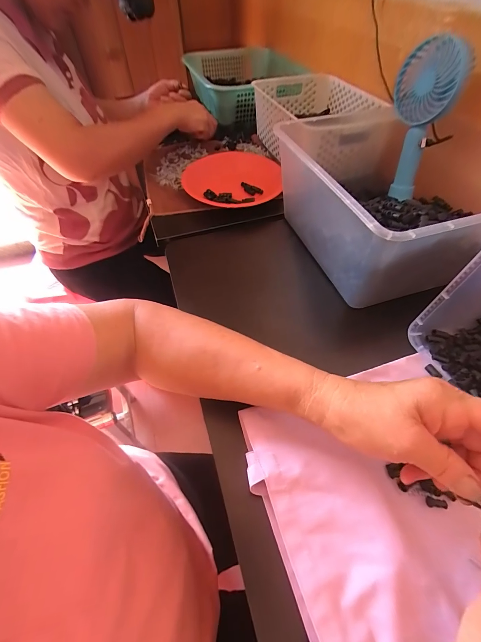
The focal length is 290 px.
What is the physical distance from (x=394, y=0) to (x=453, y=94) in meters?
0.31

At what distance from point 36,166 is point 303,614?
771mm

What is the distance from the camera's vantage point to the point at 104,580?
0.20 meters

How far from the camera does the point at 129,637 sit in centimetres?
19.7

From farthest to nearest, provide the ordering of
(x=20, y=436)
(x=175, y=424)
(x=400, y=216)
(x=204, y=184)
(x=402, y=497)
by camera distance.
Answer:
(x=175, y=424), (x=204, y=184), (x=400, y=216), (x=402, y=497), (x=20, y=436)

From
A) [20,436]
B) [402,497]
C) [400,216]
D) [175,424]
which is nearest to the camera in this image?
[20,436]

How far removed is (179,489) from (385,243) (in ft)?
1.35

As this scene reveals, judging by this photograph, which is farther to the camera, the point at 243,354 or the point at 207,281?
the point at 207,281

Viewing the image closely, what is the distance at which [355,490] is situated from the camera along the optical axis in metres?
0.25

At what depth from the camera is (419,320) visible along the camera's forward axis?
13.78 inches

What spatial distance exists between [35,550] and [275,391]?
0.19 meters

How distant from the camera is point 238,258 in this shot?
53.3cm

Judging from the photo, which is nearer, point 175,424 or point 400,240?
point 400,240

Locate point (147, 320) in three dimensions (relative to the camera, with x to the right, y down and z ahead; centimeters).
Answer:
(-10.0, 0.0, 31.0)

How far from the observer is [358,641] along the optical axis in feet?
0.66

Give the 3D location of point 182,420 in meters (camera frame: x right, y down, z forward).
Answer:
(-0.223, 0.379, 1.113)

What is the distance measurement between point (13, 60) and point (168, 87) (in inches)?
13.43

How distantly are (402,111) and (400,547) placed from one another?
597 mm

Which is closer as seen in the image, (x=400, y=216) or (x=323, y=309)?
(x=400, y=216)

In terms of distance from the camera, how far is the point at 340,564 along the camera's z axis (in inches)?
8.98

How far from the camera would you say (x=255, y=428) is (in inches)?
11.43

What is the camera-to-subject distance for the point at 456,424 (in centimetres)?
19.5

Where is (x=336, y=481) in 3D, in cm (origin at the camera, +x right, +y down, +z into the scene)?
(8.5, 14.1, 25.6)
